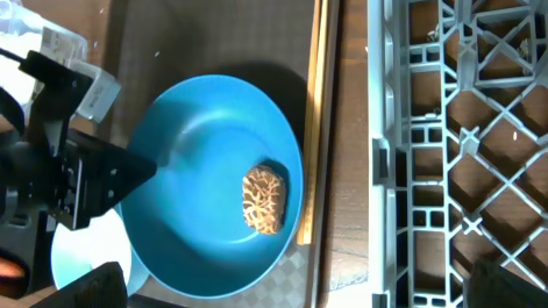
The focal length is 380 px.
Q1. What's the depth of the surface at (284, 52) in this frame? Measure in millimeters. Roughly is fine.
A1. 380 mm

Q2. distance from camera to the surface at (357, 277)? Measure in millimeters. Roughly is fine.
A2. 326 mm

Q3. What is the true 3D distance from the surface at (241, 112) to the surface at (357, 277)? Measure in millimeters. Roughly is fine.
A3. 190 mm

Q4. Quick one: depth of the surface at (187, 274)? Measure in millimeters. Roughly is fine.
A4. 366 mm

